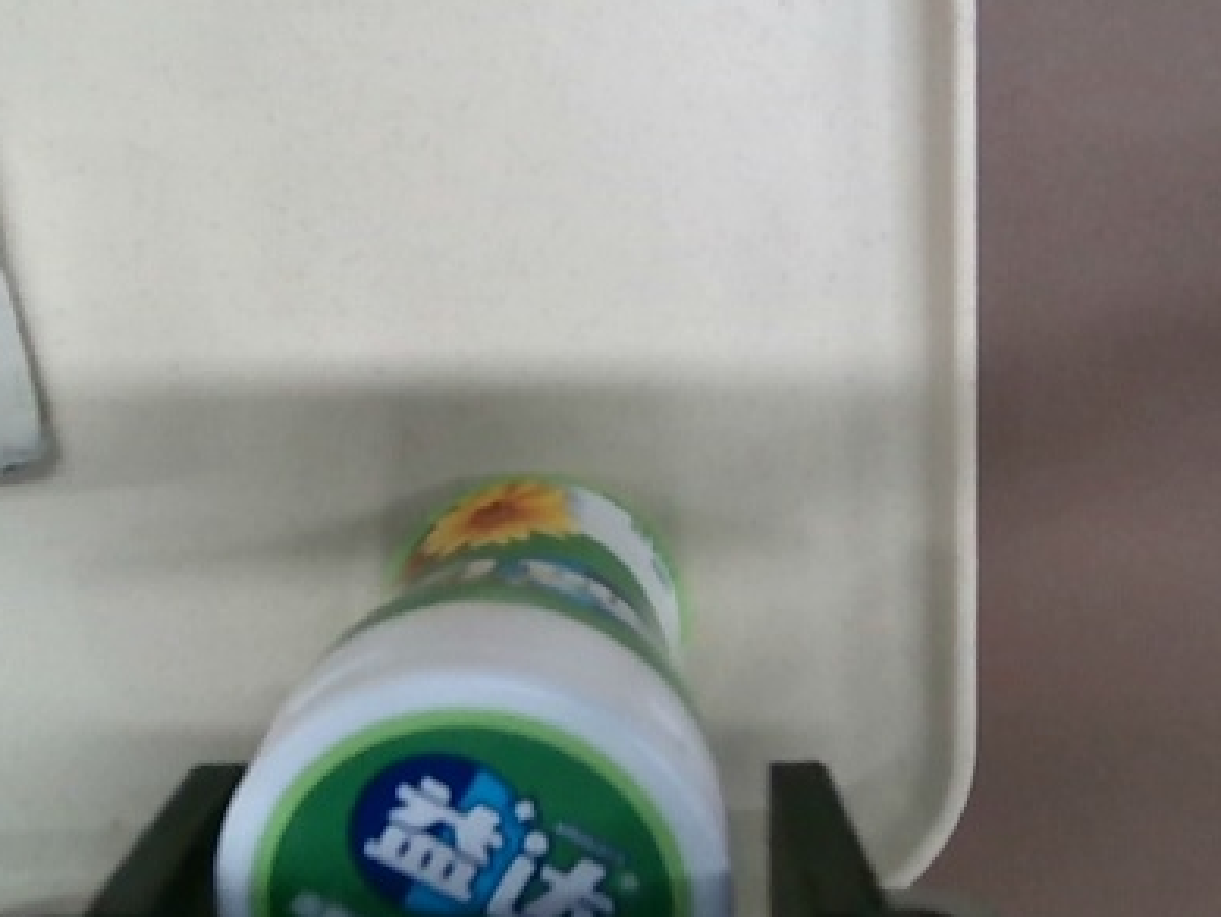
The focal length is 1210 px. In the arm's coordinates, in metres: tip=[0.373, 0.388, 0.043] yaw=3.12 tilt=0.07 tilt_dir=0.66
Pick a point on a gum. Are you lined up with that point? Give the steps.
Gum: pixel (469, 887)
Going straight down, the gripper lands at: (518, 800)
Error right in the image ~ -0.001 m
Error up in the image ~ 0.008 m (measured in the arm's xy plane; from this camera angle, the point appears below the landing spot)
Image right, in the arm's axes = (cos(yaw), sin(yaw)) = (cos(3.12), sin(3.12)) = (-1.000, 0.022)
Image up, in the arm's axes = (-sin(yaw), cos(yaw)) = (-0.022, -1.000)
Move = error right * image right + error up * image up = -0.001 * (-1.000, 0.022) + 0.008 * (-0.022, -1.000) = (0.001, -0.008) m
New position = tip + move = (0.373, 0.388) + (0.001, -0.008) = (0.374, 0.380) m
Distance to move = sqrt(0.001**2 + (-0.008)**2) = 0.008 m
Lined up (within 0.02 m)? 0.008 < 0.02, so yes
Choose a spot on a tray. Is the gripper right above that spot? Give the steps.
Tray: pixel (519, 7)
Going straight down, the gripper lands at: (518, 800)
Error right in the image ~ -0.002 m
Error up in the image ~ 0.104 m
Image right, in the arm's axes = (cos(yaw), sin(yaw)) = (cos(3.12), sin(3.12)) = (-1.000, 0.022)
Image up, in the arm's axes = (-sin(yaw), cos(yaw)) = (-0.022, -1.000)
Move = error right * image right + error up * image up = -0.002 * (-1.000, 0.022) + 0.104 * (-0.022, -1.000) = (0.000, -0.104) m
New position = tip + move = (0.373, 0.388) + (0.000, -0.104) = (0.373, 0.284) m
Distance to move = sqrt(0.000**2 + (-0.104)**2) = 0.104 m
Lined up (within 0.02 m)? 0.104 >= 0.02, so no
